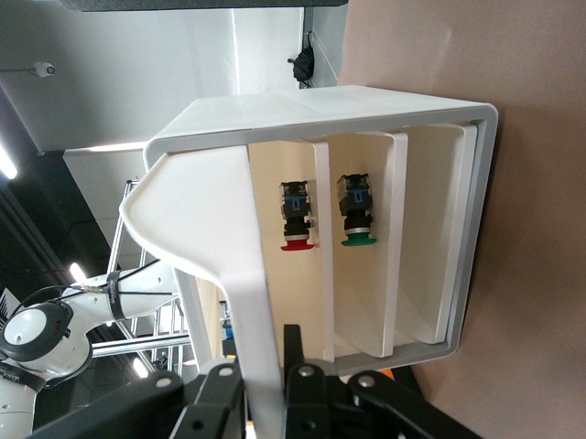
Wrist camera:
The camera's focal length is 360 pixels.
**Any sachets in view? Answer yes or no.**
no

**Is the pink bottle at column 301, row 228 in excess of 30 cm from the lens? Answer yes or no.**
pink bottle not found

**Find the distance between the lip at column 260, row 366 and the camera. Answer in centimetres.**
11.4

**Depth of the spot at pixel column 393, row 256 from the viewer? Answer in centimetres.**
35.0

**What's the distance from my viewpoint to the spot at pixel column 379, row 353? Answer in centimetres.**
40.1

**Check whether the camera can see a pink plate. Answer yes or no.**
no

